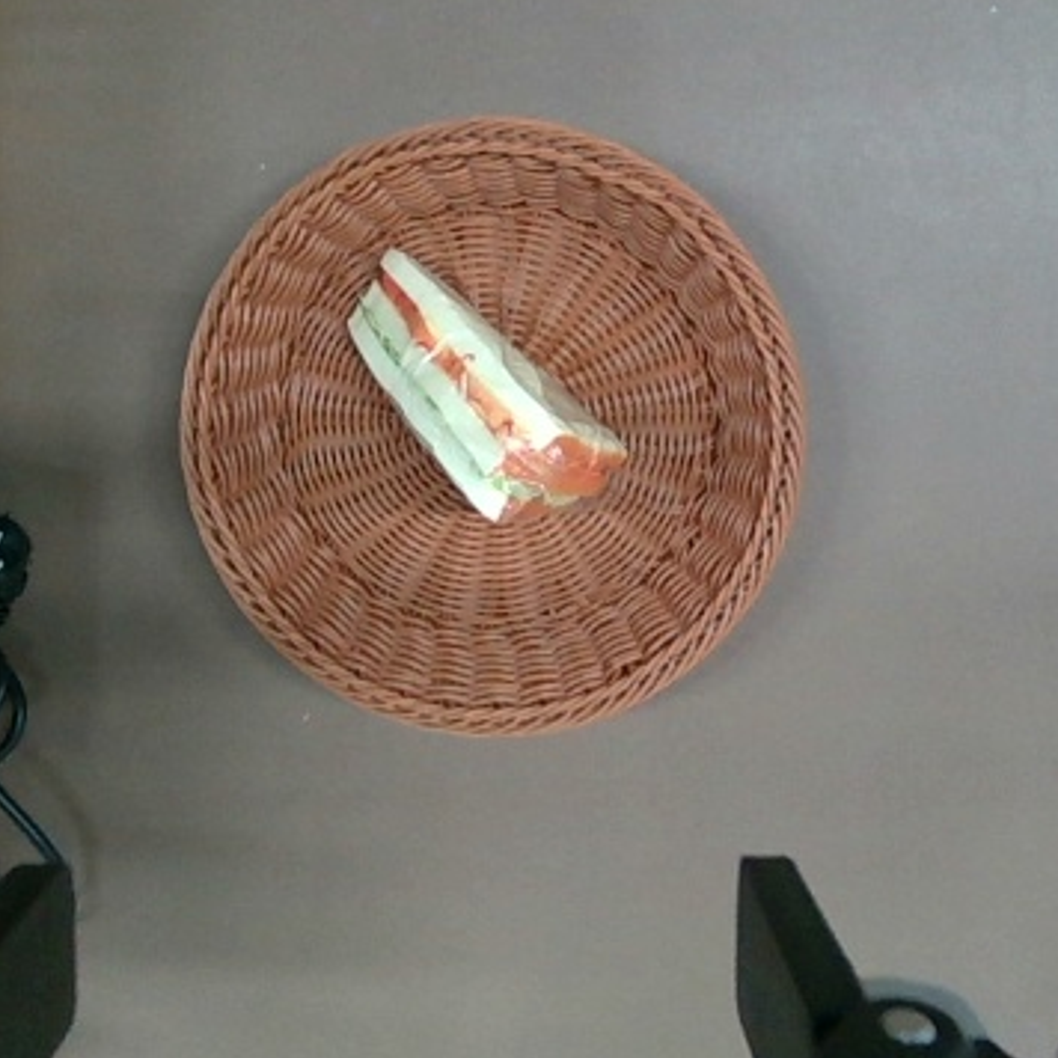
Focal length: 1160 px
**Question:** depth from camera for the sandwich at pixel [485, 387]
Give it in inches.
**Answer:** roughly 19.2 in

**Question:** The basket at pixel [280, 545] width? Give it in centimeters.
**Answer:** roughly 29.4 cm

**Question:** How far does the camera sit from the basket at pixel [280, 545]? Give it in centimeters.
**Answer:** roughly 57.4 cm

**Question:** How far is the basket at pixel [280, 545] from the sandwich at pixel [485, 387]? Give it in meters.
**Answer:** roughly 0.159 m

